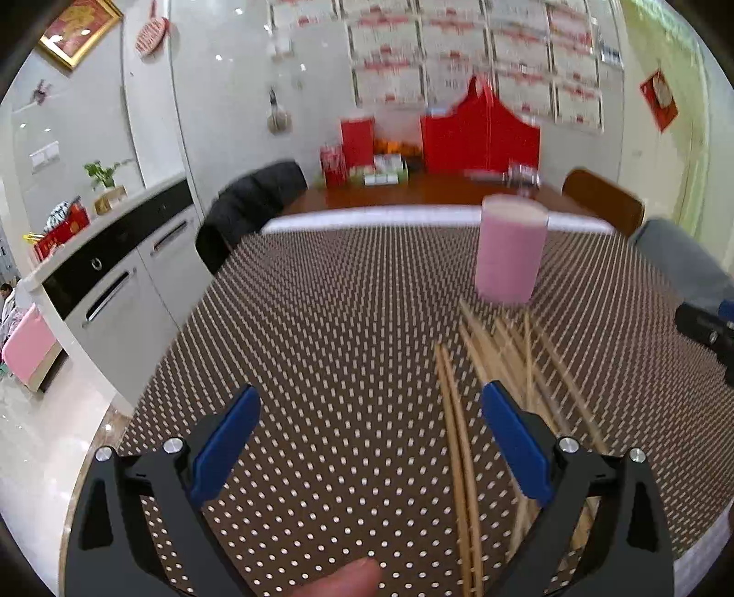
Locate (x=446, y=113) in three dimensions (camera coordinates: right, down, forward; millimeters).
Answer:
(239, -599, 703)

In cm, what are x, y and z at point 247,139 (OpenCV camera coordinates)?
(-51.2, -70.2, 95.6)

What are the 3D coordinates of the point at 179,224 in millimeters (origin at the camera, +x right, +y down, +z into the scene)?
(-858, -372, 1030)

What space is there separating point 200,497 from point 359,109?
1140 mm

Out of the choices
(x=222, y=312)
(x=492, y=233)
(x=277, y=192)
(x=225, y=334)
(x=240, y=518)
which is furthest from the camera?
(x=277, y=192)

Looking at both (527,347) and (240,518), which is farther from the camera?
(527,347)

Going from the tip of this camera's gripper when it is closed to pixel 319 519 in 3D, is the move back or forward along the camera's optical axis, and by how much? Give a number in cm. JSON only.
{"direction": "forward", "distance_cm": 2.5}

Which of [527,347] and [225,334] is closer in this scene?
[527,347]

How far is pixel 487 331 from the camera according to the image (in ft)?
0.926

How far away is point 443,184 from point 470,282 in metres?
0.495

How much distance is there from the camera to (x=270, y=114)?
0.887 m

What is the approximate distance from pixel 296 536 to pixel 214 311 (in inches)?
11.95

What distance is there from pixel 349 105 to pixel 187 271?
0.996 metres

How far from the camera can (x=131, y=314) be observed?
778 mm

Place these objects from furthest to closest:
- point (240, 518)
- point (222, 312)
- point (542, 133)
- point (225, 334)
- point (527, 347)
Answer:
point (542, 133), point (222, 312), point (225, 334), point (527, 347), point (240, 518)

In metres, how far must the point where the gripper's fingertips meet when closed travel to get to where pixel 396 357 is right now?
0.143

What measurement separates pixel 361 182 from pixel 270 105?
57.0cm

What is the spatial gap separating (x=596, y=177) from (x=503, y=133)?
1.228 feet

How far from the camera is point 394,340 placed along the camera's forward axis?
11.31 inches

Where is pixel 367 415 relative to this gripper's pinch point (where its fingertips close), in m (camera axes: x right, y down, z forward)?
(-0.001, 0.055, 0.093)

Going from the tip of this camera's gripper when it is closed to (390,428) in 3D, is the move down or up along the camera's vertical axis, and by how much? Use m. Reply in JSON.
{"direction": "down", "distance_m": 0.063}

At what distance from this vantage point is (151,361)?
0.876 m

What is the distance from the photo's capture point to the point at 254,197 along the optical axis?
2.170ft

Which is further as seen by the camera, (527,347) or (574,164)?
(574,164)

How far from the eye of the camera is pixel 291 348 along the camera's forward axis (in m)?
0.290

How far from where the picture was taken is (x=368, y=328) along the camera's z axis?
30.4cm

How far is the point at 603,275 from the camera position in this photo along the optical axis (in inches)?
13.26
